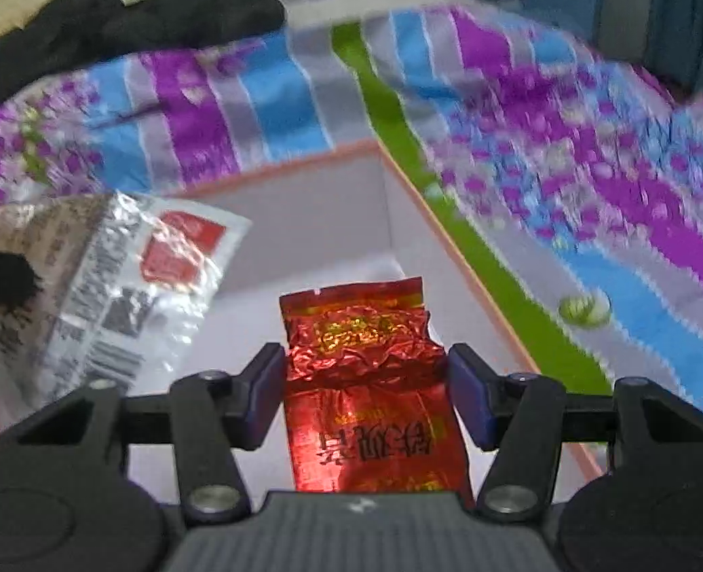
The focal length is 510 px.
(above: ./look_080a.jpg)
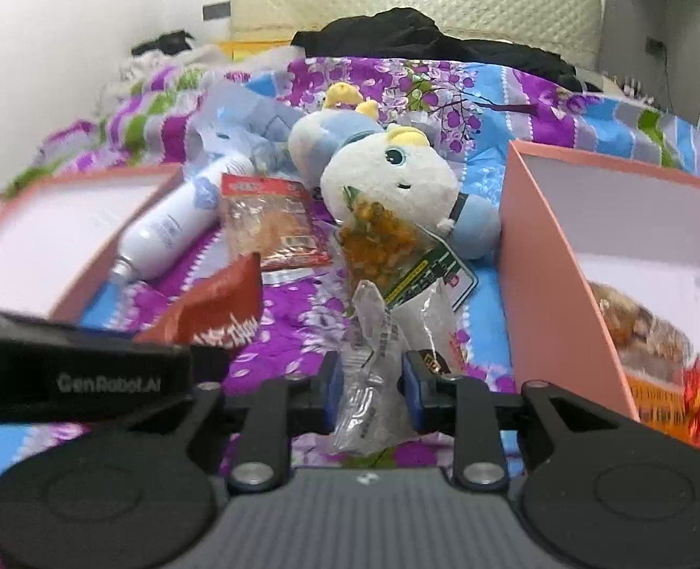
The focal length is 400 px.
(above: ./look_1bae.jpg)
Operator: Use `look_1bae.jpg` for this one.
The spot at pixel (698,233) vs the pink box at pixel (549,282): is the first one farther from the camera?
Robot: Yep
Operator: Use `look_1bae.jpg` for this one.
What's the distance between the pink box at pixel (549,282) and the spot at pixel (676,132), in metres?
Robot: 0.670
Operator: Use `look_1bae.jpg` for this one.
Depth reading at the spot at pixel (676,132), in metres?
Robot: 0.525
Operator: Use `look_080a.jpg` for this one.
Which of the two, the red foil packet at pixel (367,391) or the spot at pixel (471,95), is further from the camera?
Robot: spot at pixel (471,95)
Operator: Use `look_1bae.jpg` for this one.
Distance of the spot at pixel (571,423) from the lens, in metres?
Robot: 0.074
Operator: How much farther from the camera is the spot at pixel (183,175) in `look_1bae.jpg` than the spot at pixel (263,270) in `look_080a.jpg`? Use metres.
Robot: 0.068
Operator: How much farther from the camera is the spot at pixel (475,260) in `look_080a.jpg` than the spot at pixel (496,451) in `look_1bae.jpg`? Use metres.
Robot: 0.375
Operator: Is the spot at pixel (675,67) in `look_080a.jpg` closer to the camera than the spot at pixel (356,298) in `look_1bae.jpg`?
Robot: Nope
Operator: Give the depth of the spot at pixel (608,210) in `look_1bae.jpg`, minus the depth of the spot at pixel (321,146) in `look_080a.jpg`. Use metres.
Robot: -0.270
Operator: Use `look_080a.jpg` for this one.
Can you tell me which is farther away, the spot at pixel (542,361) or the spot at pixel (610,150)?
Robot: spot at pixel (610,150)
